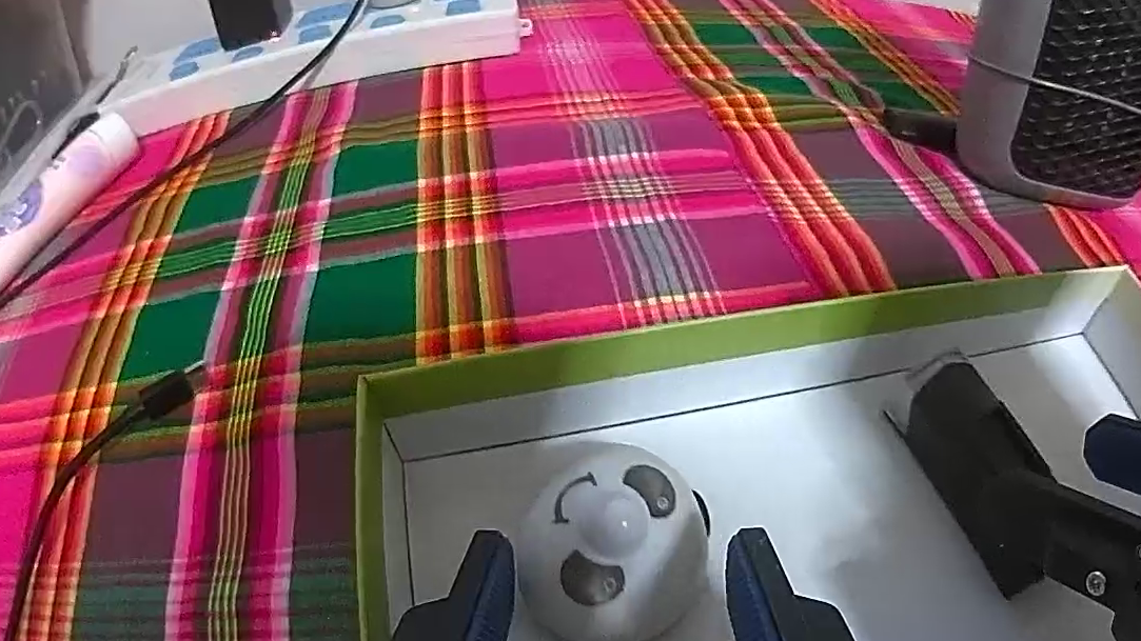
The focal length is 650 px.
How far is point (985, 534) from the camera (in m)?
0.141
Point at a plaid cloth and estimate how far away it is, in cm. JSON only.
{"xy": [673, 149], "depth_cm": 25.3}
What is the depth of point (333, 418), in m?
0.169
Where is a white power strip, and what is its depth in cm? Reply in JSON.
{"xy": [463, 21], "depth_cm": 29.3}
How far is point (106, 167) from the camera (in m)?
0.237
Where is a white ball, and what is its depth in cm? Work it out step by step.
Pixel: (609, 553)
Opposite edges: (540, 624), (684, 480)
Apparent size = √((684 − 540)² + (624 − 480)²) = 204 px
Physical size ≈ 4.3 cm
Distance from the camera = focal length × physical size / apparent size = 650 × 4.3 / 204 = 13.7 cm
